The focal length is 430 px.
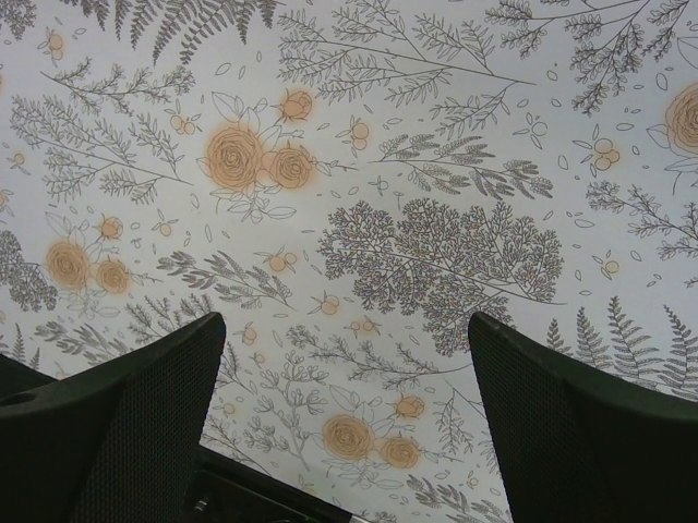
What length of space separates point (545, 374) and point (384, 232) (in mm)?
197

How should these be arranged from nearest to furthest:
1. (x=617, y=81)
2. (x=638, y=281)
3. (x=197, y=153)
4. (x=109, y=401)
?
1. (x=109, y=401)
2. (x=617, y=81)
3. (x=638, y=281)
4. (x=197, y=153)

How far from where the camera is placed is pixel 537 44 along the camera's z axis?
9.41 inches

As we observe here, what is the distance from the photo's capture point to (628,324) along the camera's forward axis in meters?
0.26

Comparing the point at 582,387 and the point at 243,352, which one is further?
the point at 243,352

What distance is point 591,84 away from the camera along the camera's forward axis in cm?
23.8

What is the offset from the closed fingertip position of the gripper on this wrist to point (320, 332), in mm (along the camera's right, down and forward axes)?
(-20, 29, 160)

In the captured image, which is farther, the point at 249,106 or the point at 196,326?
the point at 249,106

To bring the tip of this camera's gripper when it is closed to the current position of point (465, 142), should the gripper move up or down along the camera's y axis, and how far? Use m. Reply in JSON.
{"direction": "up", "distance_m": 0.094}

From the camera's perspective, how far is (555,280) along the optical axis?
267mm

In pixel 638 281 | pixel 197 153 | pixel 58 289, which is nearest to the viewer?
pixel 638 281

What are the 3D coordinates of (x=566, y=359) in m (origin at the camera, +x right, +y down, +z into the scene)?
(0.051, 0.022, 0.100)

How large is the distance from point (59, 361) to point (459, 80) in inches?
15.23

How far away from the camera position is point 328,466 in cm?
33.4

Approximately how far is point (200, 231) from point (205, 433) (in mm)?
169

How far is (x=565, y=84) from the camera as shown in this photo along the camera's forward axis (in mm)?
241

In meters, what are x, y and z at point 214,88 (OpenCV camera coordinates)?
(-0.090, -0.118, 0.283)

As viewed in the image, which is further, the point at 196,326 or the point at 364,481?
the point at 364,481

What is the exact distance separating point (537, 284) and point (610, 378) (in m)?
0.19

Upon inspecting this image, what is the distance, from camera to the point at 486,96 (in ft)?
0.82

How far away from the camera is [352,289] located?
0.30 metres

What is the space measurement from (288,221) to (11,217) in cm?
23.6

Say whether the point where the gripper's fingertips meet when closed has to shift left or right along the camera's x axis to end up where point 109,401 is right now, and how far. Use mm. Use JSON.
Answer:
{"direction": "left", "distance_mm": 43}

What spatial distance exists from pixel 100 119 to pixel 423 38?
231 millimetres

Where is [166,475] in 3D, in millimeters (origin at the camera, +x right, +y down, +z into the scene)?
(-44, 51, 102)

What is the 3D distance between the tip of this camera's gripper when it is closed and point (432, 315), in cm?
15.1

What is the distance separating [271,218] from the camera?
0.972 feet
